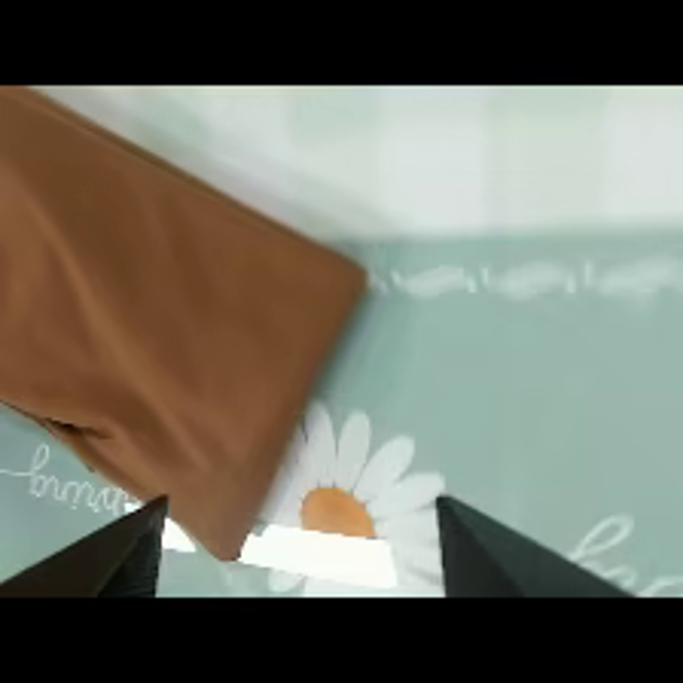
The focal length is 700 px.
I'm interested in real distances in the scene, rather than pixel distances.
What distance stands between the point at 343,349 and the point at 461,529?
16.2 centimetres

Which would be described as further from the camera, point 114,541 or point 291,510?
point 291,510

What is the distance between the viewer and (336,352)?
12.93 inches

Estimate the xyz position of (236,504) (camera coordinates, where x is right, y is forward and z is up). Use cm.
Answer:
(-3.2, 37.6, -6.7)

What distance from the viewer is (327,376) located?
1.096ft

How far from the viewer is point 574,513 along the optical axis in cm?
28.6

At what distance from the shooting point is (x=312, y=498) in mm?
357

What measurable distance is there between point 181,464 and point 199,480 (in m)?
0.013

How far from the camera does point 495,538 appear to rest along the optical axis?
16.2 cm

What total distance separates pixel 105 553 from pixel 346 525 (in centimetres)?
21.3

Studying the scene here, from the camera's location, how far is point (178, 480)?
387 mm

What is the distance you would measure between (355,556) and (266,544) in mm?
55

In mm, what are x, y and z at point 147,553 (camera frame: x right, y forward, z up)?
(-37, 175, -44)

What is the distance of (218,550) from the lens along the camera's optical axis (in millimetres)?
395

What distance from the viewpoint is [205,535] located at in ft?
1.292

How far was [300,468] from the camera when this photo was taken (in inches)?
14.01

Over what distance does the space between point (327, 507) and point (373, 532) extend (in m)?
0.027

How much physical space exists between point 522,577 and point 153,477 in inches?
11.02

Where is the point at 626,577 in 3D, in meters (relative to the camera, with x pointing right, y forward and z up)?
(0.132, 0.280, -0.079)
